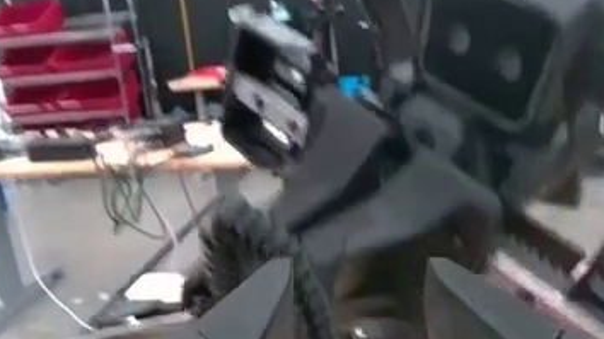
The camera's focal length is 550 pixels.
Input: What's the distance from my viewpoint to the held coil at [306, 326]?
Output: 140 mm
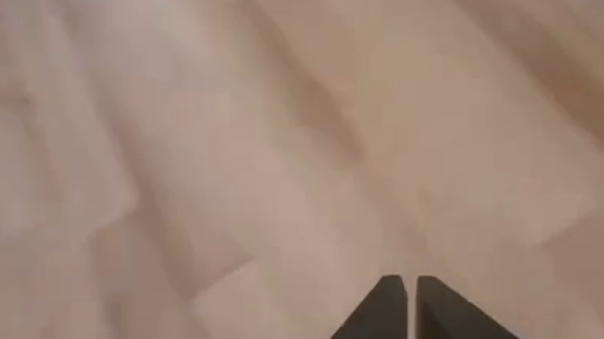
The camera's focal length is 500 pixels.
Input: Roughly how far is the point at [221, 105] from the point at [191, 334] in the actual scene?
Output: 154 mm
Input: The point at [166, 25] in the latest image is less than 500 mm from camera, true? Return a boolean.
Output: true
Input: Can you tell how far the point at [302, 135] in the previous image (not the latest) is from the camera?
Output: 209 mm
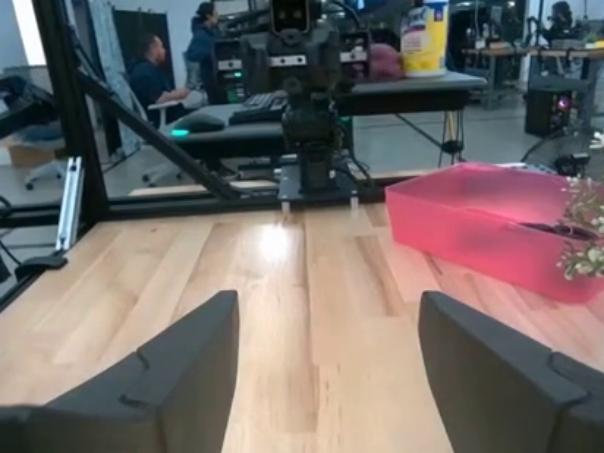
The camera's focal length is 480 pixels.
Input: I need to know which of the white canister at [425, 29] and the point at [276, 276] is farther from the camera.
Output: the white canister at [425, 29]
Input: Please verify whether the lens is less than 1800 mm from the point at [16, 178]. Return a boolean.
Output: false
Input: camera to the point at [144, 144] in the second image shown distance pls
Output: 362 mm
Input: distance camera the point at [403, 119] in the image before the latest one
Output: 311 mm
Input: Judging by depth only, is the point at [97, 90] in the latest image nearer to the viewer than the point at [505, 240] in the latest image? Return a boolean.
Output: false
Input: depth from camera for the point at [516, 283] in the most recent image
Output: 483 mm
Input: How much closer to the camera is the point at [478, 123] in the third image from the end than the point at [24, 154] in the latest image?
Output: 4254 mm
